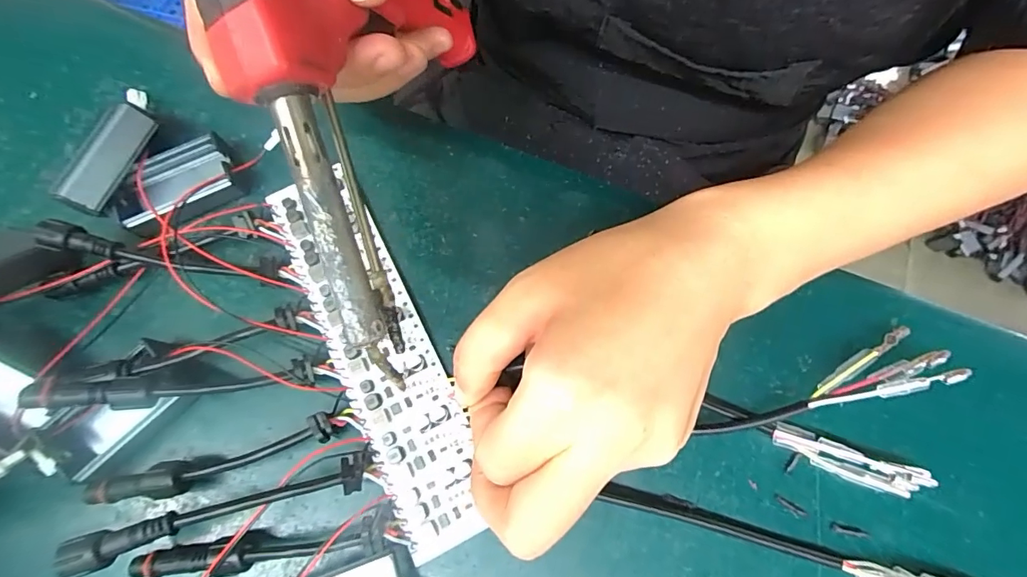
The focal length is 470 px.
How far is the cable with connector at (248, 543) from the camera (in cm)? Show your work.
Edge pixels: (128, 573), (387, 523)
True span ~ 9.9 cm
Span in the image = sqrt((387 - 128)**2 + (573 - 523)**2) = 264 px
Depth = focal length * true span / span in the image = 470 * 9.9 / 264 = 17.6 cm
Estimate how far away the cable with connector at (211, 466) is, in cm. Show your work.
Edge pixels: (87, 504), (346, 423)
True span ~ 10.7 cm
Span in the image = sqrt((346 - 87)**2 + (504 - 423)**2) = 271 px
Depth = focal length * true span / span in the image = 470 * 10.7 / 271 = 18.6 cm
